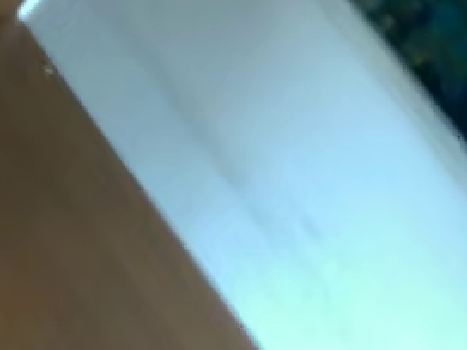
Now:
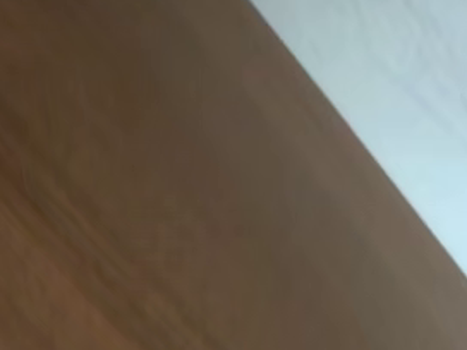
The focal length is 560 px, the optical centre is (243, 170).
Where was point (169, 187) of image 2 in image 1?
out of view
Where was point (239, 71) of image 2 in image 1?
[160, 306]
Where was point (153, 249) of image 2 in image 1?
out of view
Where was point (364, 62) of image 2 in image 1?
[265, 293]
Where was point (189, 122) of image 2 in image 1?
out of view
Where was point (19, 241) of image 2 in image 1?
out of view
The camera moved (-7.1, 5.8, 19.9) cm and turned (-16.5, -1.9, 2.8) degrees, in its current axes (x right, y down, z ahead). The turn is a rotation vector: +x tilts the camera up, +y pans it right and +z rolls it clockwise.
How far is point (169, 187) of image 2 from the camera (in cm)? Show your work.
Same point in image 1: out of view, so can't triangulate
Depth ≈ 34.9 cm
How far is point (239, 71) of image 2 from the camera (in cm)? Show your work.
Same point in image 1: (160, 306)
Lens distortion: small
Without the rotation = (160, 306) rotated by (16.5, 1.9, -2.8) degrees = (184, 145)
Disparity in y = 145 - 71 = 74 px
Pixels from centre = 145 - 170 = -25 px
Depth = (focal length * move down - pixels from centre * move ahead) / disparity = (560 * 5.8 - (-25) * 19.9) / 74 = (3248 - (-497.5)) / 74 = 3745.5 / 74 = 50.6 cm
